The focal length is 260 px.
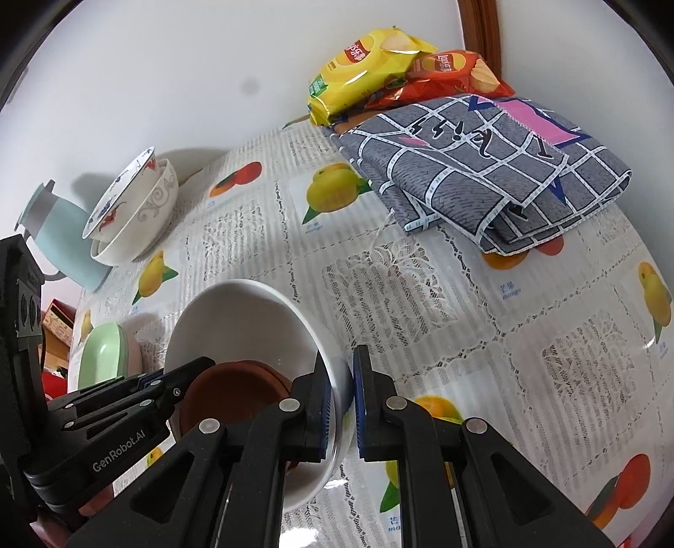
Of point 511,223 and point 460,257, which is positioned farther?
point 460,257

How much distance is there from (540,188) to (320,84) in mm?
280

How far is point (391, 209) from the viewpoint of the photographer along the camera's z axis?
0.205 m

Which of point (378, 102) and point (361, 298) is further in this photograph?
point (378, 102)

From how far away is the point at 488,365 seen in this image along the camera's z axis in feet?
0.453

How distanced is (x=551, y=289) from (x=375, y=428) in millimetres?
163

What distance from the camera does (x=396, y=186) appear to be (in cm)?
18.9

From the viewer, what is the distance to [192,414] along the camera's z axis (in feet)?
0.375

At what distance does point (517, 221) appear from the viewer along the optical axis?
15.0 centimetres

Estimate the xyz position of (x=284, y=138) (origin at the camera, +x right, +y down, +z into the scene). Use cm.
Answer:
(-8.6, -22.0, 33.4)

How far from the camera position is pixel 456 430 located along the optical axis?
2.73 inches

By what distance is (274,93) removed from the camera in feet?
1.080

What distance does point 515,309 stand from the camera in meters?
0.147

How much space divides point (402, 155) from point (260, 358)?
165 millimetres

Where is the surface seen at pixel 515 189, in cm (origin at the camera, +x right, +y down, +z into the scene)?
(12.7, -7.2, 14.9)

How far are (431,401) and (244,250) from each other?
0.207m

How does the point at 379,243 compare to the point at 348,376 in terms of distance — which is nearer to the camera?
the point at 348,376

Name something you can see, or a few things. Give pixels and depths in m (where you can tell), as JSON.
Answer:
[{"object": "green plate", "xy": [101, 358]}, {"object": "folded grey checked cloth", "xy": [485, 160], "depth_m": 0.174}, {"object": "white bowl", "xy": [240, 321], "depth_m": 0.145}, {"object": "pale blue jug", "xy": [59, 236]}]
